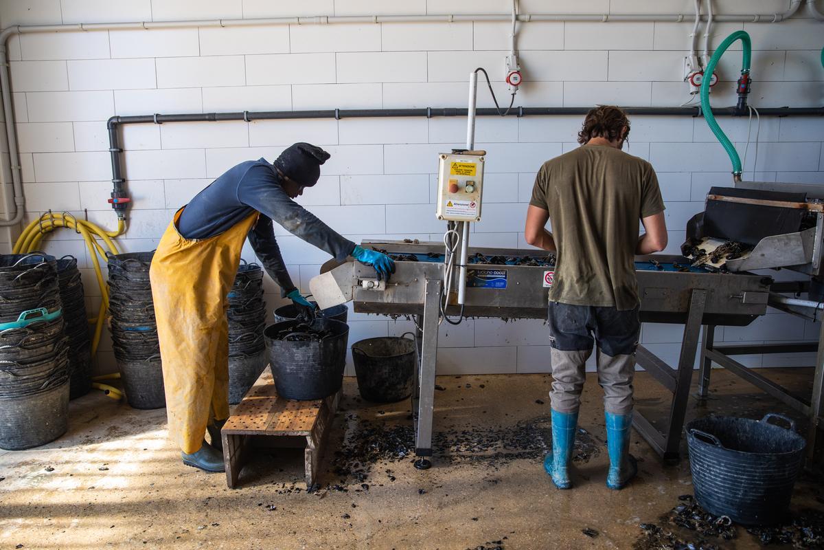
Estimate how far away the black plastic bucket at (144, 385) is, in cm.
336.7
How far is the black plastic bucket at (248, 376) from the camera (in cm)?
346.5
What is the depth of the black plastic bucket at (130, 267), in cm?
325.4
